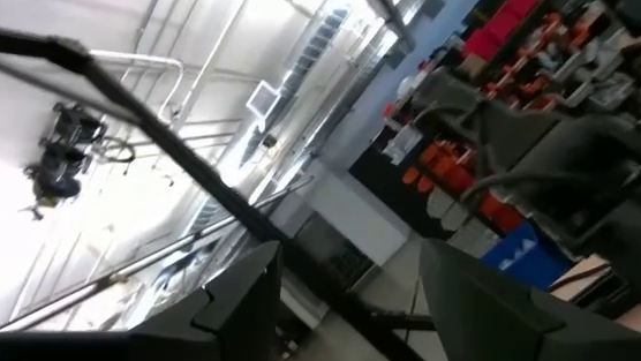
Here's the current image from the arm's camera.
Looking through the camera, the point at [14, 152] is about 2.29 metres away.
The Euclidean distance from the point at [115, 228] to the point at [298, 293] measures 2.42 metres.
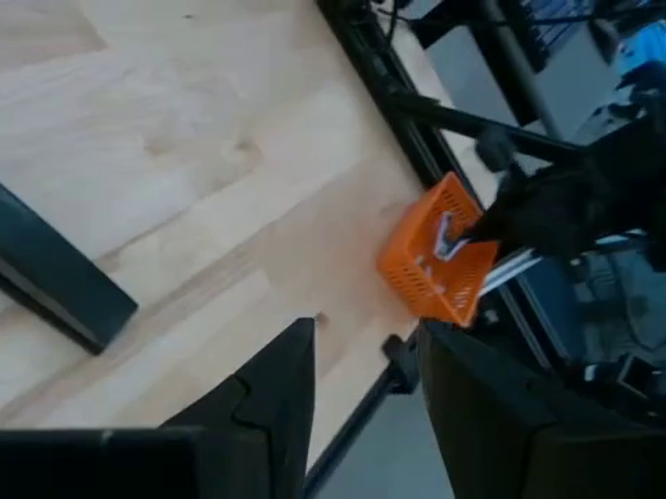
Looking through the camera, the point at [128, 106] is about 0.35 metres away.
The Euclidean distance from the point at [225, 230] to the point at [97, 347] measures 0.14 metres.
